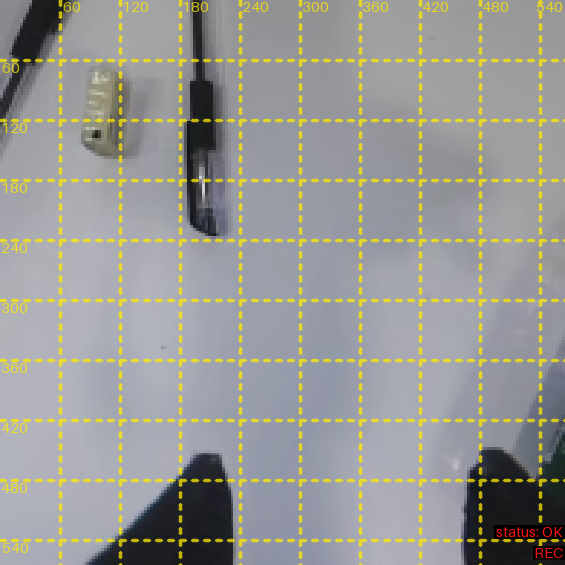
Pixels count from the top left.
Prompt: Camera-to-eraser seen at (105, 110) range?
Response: Somewhere near 29.8 cm.

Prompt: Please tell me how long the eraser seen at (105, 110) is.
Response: Maybe 3.6 cm.

